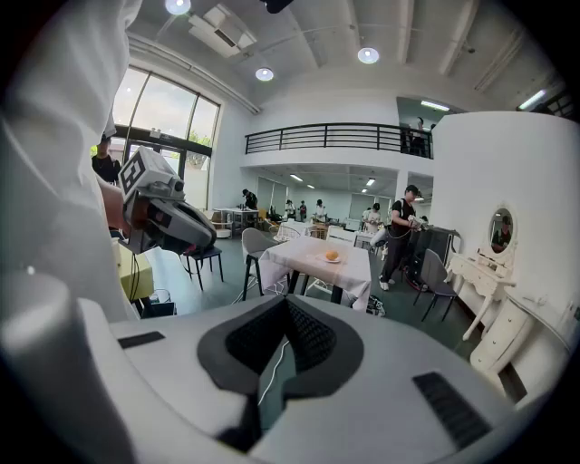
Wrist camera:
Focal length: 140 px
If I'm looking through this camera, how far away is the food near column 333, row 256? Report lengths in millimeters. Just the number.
873

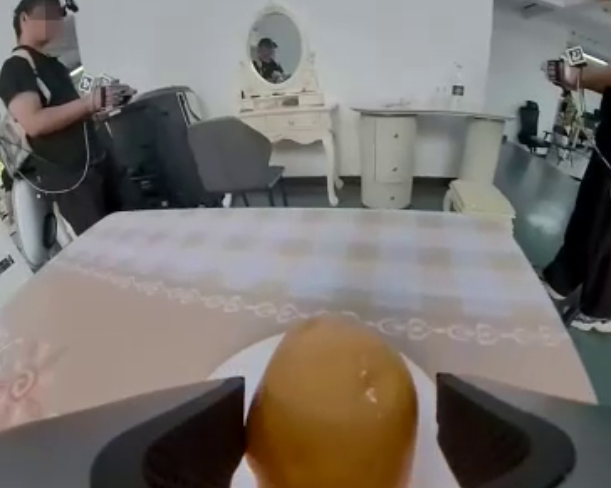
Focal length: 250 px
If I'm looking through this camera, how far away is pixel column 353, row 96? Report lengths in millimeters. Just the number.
1934

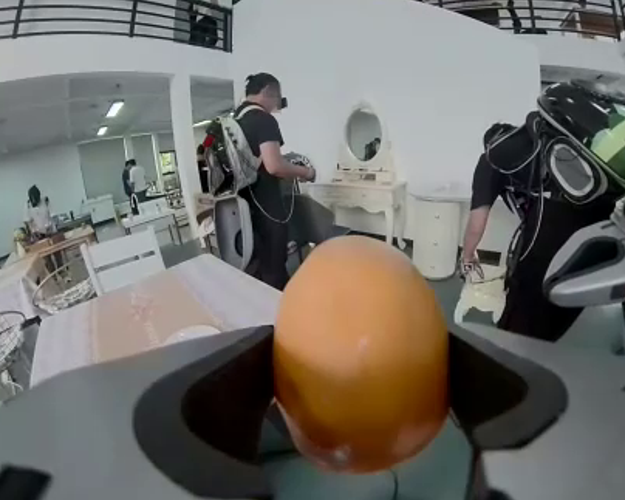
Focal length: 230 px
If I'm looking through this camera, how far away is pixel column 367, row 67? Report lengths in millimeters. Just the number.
1943

